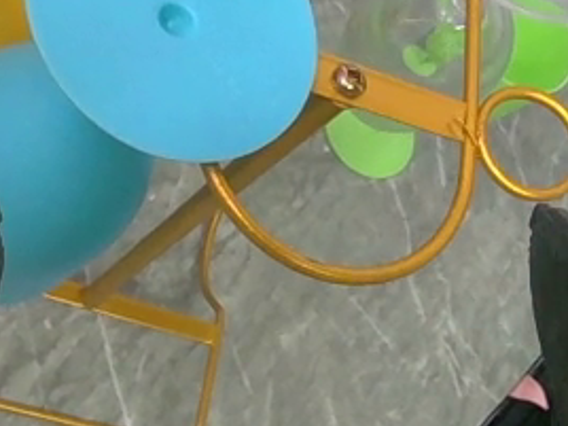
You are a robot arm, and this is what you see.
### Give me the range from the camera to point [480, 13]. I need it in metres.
0.264 m

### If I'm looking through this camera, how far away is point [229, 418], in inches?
21.8 in

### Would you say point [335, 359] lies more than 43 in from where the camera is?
no

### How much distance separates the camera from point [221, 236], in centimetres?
58.3 cm

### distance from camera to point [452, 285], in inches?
25.8 in

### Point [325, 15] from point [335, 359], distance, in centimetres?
25.0 cm

